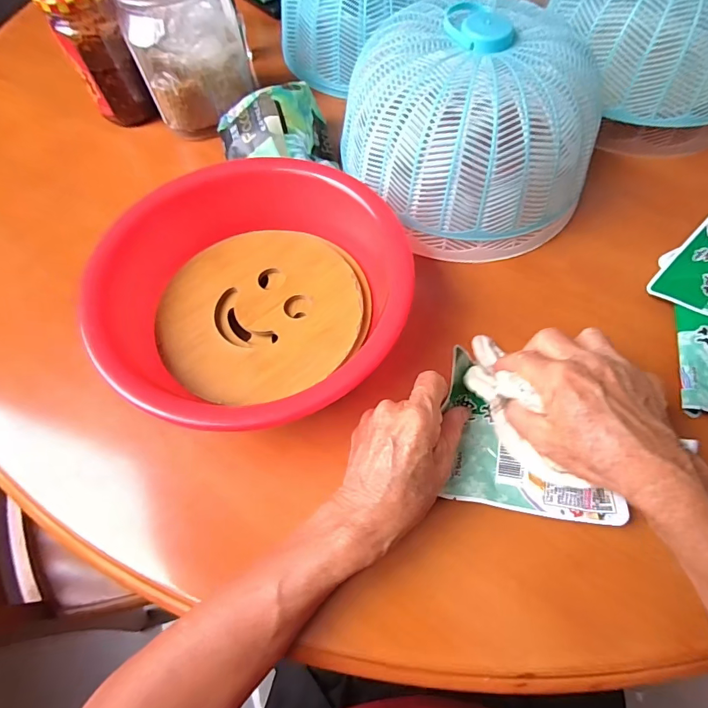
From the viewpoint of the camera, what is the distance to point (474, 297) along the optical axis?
37.9 cm

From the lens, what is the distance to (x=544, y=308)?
37.1 cm

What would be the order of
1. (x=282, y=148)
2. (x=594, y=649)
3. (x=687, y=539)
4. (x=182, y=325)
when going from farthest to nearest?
(x=282, y=148)
(x=182, y=325)
(x=594, y=649)
(x=687, y=539)

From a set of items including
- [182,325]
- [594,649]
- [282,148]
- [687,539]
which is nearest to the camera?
[687,539]

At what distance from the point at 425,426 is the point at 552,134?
253 mm

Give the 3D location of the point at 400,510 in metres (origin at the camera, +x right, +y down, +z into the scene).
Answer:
(0.028, 0.093, 0.252)

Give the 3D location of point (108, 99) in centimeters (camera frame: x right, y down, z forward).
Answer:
(-26.7, -27.7, 49.5)

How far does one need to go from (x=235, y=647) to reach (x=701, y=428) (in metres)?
0.36

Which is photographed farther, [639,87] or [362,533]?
[639,87]

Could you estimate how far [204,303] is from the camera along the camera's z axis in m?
0.36

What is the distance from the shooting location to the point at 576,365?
0.26 metres

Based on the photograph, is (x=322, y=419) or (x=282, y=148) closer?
(x=322, y=419)

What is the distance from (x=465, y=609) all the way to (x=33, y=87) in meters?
0.74

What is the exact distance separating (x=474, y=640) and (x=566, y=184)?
36.2cm

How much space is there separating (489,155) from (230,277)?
22.7 centimetres

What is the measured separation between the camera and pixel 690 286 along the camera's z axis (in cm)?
35.4

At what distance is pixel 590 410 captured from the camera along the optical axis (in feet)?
0.79

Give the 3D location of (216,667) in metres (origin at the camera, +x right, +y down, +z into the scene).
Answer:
(-0.072, 0.167, 0.227)

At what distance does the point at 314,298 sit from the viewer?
35.7 centimetres

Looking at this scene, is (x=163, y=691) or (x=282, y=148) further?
(x=282, y=148)

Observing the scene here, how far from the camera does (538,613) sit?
0.27 m

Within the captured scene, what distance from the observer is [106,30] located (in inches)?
17.69

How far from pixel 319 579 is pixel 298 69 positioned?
1.867 feet
